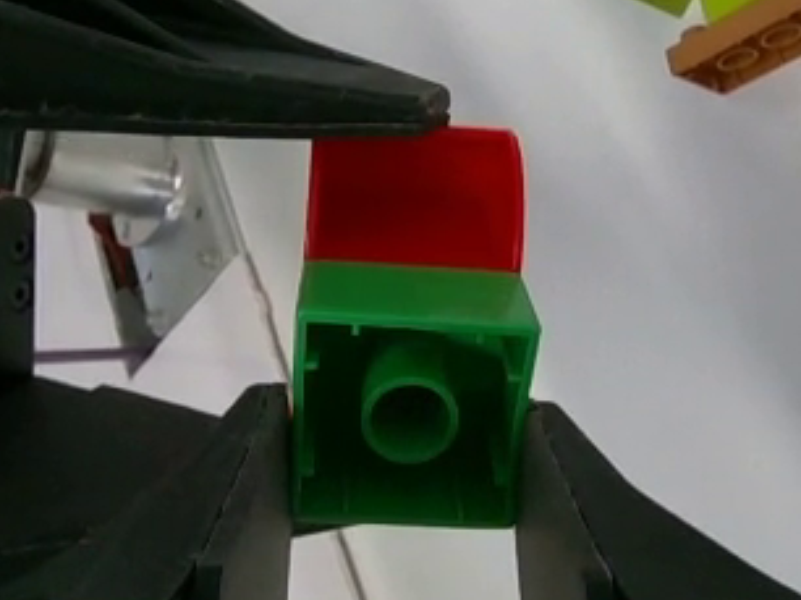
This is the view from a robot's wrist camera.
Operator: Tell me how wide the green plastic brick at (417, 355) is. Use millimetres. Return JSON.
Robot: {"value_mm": 31}
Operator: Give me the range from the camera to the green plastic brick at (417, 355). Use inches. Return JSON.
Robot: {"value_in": 5.4}
